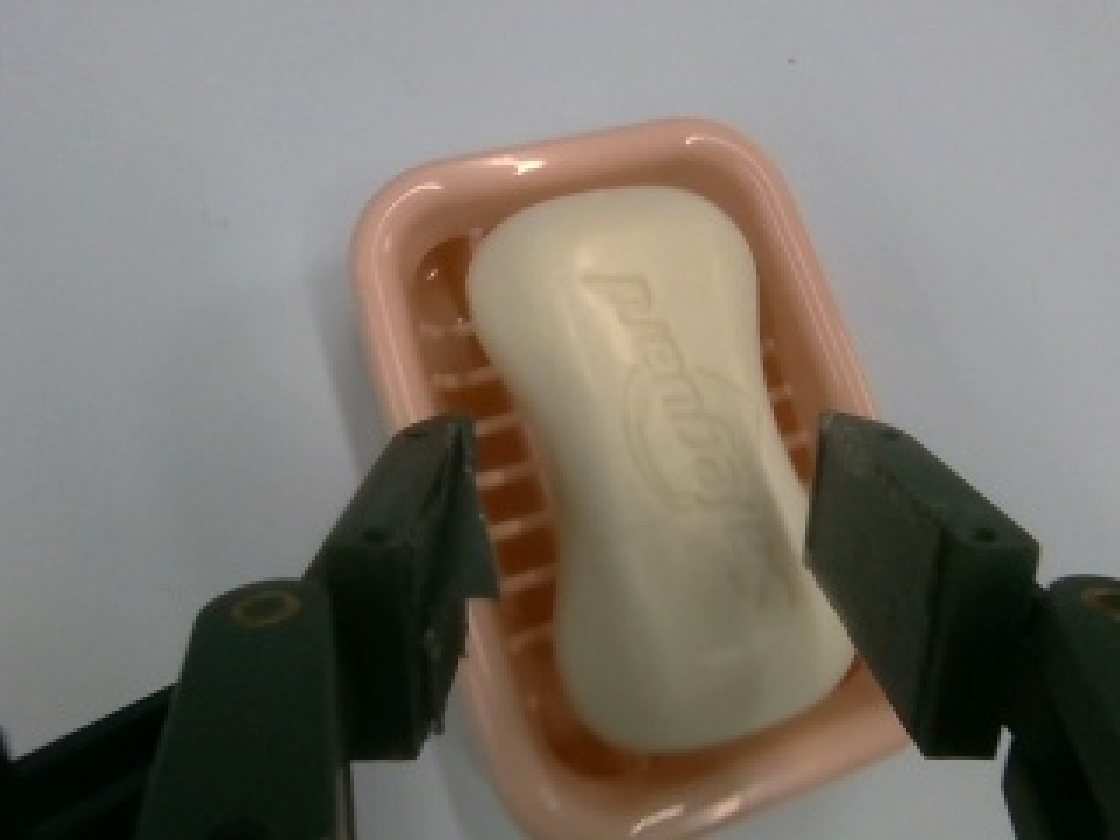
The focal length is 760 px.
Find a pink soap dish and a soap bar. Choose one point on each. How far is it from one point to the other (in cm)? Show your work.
Pink soap dish: at (586, 789), depth ≈ 11.9 cm
Soap bar: at (698, 631), depth ≈ 11.9 cm
Offset in the image plane ≈ 3.0 cm
Depth offset = 11.9 - 11.9 = 0.0 cm
Straight-line distance = √(offset in the image plane² + depth offset²) = √(3.0² + 0.0²) = 3.0 cm
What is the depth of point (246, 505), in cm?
14.7
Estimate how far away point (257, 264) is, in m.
0.157
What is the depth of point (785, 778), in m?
0.125
